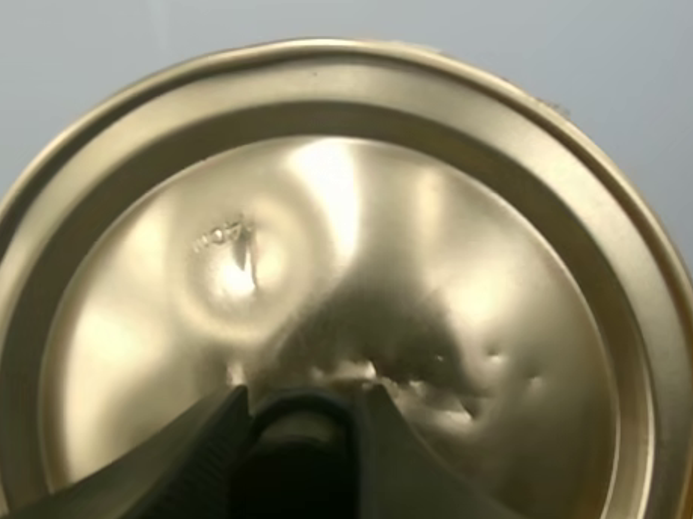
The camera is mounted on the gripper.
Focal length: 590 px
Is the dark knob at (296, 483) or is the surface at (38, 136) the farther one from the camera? The surface at (38, 136).
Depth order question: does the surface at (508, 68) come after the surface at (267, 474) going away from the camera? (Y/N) Y.
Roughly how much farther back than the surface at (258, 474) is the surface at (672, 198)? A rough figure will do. 300mm.
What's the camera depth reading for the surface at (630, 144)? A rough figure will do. 412mm.
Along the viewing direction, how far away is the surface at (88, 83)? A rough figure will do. 454mm.
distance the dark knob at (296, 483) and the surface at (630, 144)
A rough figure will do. 390mm.
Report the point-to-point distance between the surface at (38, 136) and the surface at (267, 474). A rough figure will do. 438mm.
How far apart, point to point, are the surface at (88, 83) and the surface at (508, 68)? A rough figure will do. 316mm.
